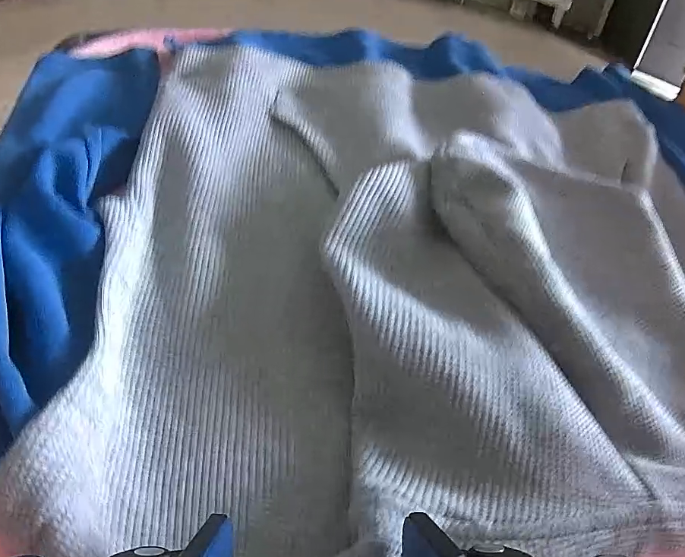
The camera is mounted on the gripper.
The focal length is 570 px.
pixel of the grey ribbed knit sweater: (244, 312)
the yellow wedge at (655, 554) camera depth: Not in view
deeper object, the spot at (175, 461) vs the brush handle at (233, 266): Brush handle not found
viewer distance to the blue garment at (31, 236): 8 inches
